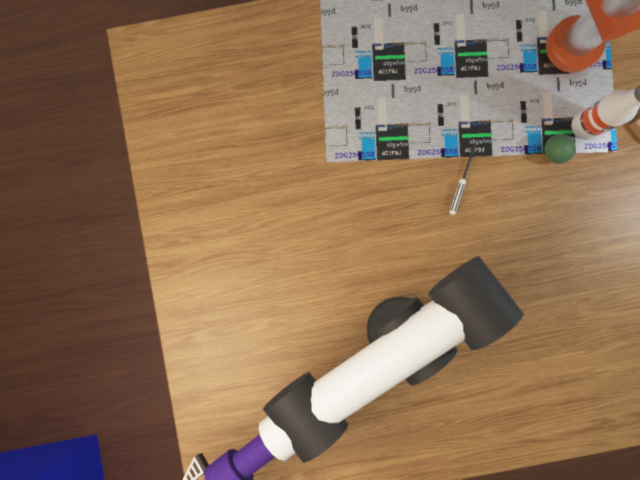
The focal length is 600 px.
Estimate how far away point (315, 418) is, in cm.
96.0
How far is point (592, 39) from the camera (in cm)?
109.5
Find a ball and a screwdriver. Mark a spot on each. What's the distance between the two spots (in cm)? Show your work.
Ball: pixel (560, 148), depth ~ 114.6 cm
Screwdriver: pixel (460, 187), depth ~ 118.6 cm
Difference across the image ~ 19.4 cm
Depth difference = 118.6 - 114.6 = 4.0 cm
Straight-line distance = sqrt(difference across the image**2 + depth difference**2) = sqrt(19.4**2 + 4.0**2) = 19.8 cm
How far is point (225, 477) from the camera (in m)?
0.997
